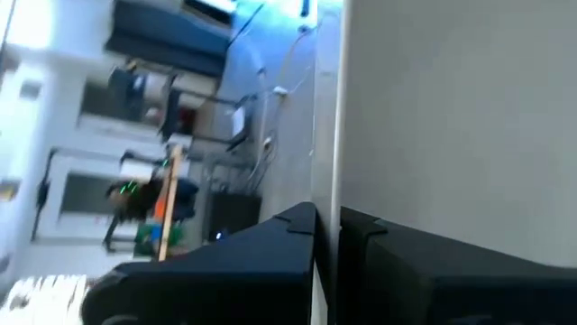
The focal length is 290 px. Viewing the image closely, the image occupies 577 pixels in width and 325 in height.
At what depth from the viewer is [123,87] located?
3046 mm

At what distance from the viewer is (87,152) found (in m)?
3.311

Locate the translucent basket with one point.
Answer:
[331,193]

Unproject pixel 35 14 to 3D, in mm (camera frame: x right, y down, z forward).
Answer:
(-2748, -1624, 3116)

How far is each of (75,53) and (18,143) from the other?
115.1cm

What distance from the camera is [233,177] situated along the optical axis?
2.932m

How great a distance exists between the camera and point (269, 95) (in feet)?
8.982

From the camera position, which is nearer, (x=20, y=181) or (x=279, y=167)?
(x=279, y=167)

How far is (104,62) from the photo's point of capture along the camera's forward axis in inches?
134.02

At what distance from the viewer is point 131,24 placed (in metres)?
3.514

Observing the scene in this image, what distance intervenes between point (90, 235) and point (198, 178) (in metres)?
1.807

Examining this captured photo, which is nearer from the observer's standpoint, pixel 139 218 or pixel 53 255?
pixel 139 218

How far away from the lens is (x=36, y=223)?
3.113m

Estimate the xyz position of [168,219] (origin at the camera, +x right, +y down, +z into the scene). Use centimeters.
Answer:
(-86.7, 38.1, 205.7)

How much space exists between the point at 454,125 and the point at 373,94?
0.047 meters

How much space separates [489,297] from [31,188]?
415.5 cm

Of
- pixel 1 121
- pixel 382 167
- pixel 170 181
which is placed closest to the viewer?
pixel 382 167

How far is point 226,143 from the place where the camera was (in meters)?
3.040
